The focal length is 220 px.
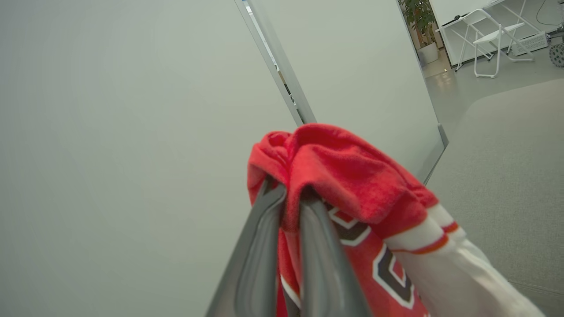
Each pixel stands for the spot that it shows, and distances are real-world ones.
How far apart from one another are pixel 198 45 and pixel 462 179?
2.687 feet

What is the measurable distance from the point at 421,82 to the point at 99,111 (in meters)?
1.415

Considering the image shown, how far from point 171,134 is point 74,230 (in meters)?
0.269

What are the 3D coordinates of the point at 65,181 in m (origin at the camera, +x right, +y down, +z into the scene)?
(-0.419, 0.027, 0.385)

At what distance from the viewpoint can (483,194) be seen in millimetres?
512

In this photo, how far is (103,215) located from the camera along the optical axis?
419 millimetres

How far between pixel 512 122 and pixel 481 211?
1.655 feet

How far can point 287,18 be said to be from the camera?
0.699 metres

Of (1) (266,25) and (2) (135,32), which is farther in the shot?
(1) (266,25)

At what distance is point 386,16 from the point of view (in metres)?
1.021

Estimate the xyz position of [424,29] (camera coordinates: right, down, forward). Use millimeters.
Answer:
(2333, -2294, 3398)

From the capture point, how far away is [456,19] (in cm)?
257.7

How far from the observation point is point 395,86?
1026 mm

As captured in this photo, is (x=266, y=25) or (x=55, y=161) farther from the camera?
(x=266, y=25)

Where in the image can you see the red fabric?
(353, 175)

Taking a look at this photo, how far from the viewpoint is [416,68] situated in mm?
1146

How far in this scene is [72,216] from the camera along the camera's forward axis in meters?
0.390

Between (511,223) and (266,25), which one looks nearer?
(511,223)
